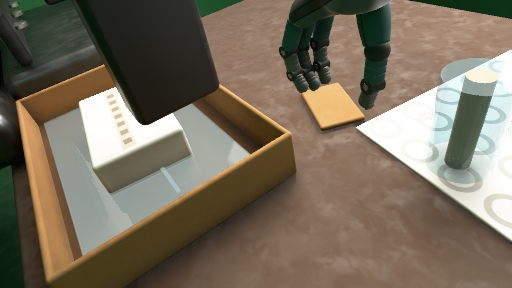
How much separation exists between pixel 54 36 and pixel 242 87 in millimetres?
702

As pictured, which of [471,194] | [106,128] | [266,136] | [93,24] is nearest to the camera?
[93,24]

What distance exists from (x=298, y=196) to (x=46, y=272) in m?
0.395

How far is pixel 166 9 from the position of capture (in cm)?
48.5

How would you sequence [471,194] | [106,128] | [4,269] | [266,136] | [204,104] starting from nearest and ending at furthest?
1. [471,194]
2. [266,136]
3. [106,128]
4. [204,104]
5. [4,269]

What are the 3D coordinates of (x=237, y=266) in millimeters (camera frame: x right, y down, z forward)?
(-29, 189, 515)

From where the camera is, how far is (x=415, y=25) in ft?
3.328

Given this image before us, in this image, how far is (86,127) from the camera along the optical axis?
0.717m

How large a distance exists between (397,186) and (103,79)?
2.752 feet

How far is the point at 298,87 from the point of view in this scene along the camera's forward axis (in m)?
0.372

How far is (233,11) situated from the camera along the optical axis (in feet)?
4.633

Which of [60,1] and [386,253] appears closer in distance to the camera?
[386,253]

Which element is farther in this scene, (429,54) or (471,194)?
(429,54)

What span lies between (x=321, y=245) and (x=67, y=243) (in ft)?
1.423

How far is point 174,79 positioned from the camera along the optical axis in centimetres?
54.2

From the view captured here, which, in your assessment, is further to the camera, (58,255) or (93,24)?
(58,255)

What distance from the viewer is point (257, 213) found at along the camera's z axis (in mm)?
585

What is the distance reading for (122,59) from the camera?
482 millimetres

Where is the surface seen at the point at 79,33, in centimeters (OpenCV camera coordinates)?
(-58.0, -36.3, 109.8)

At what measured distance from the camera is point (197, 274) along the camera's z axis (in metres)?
0.517

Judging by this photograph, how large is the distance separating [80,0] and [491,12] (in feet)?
9.448

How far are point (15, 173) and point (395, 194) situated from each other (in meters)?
0.853

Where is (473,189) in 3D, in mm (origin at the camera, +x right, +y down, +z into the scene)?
(347, 73, 533)
